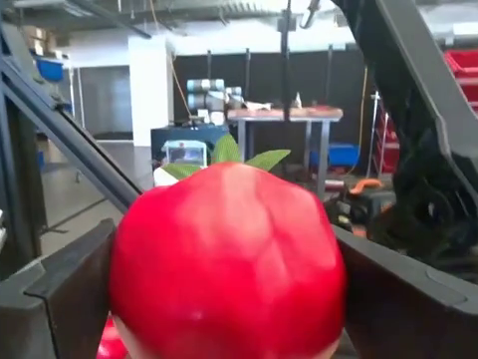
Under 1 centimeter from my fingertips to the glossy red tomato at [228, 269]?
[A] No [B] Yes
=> A
